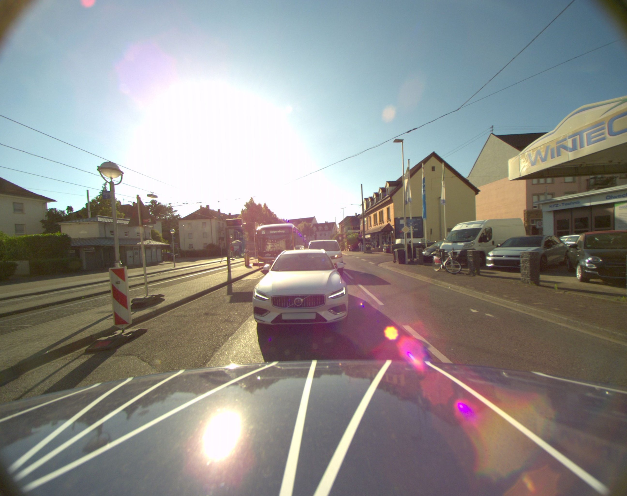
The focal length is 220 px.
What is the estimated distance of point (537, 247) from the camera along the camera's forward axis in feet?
32.6

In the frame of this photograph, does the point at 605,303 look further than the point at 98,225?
No

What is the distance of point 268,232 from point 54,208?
39.5m

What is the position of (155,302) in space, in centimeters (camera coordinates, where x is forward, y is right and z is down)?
(612, -442, 144)

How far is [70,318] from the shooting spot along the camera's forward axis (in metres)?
6.14

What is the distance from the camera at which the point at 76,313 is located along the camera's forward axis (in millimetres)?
6690

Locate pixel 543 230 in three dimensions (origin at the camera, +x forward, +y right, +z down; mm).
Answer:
(17676, 18399, -1568)

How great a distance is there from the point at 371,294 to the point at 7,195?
159 ft

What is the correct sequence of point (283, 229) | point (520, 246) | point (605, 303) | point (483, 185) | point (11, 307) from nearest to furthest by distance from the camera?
point (605, 303) < point (11, 307) < point (520, 246) < point (283, 229) < point (483, 185)

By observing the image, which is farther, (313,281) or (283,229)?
(283,229)

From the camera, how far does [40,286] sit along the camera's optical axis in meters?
13.3

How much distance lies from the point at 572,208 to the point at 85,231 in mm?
45634

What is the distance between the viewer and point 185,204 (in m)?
16.8

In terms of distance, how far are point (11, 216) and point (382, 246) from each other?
2056 inches

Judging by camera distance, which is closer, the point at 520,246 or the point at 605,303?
the point at 605,303

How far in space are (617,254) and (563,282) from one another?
1.47 metres

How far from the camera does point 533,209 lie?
2951 centimetres

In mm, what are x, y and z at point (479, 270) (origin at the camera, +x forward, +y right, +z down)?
(8922, 6674, 805)

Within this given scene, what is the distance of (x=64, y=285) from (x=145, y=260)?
18.0 m

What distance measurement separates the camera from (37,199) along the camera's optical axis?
1257 inches

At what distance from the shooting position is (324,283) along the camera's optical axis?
175 inches

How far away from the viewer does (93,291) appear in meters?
10.6

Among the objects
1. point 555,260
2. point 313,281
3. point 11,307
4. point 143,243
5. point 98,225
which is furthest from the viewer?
point 143,243
